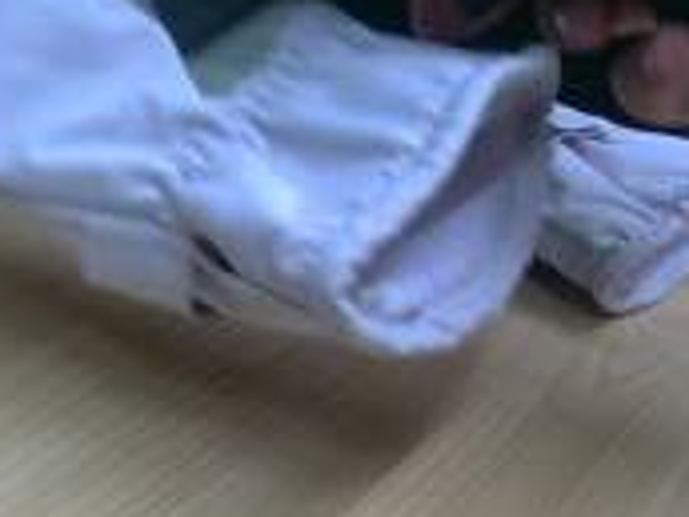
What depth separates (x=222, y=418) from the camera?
21.6 centimetres

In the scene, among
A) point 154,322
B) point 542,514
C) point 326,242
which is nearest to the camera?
point 326,242

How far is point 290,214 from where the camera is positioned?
173mm

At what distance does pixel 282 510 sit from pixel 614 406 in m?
0.10

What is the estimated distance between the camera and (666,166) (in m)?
0.29

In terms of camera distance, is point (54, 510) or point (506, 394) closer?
point (54, 510)

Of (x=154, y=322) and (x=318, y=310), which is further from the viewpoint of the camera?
(x=154, y=322)

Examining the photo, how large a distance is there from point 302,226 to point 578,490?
92 millimetres

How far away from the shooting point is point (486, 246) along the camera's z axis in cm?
19.8

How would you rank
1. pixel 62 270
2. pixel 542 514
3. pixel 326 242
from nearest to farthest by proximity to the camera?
pixel 326 242, pixel 542 514, pixel 62 270

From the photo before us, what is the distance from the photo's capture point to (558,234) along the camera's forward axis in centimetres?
28.0

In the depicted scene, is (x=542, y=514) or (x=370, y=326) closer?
(x=370, y=326)

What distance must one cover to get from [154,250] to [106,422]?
0.163 ft

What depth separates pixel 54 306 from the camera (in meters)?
0.26

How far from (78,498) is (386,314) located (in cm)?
8.0

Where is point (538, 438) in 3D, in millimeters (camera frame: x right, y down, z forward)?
(48, 45, 218)

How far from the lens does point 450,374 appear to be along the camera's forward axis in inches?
9.52

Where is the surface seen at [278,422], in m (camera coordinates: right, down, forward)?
(-0.017, 0.042, 0.217)

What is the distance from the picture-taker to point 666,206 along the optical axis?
0.921ft

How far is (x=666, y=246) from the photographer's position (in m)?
0.28

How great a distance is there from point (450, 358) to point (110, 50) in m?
0.12

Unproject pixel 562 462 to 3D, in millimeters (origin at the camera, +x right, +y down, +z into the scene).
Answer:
(52, 50, 210)

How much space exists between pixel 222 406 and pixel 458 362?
7.0 centimetres
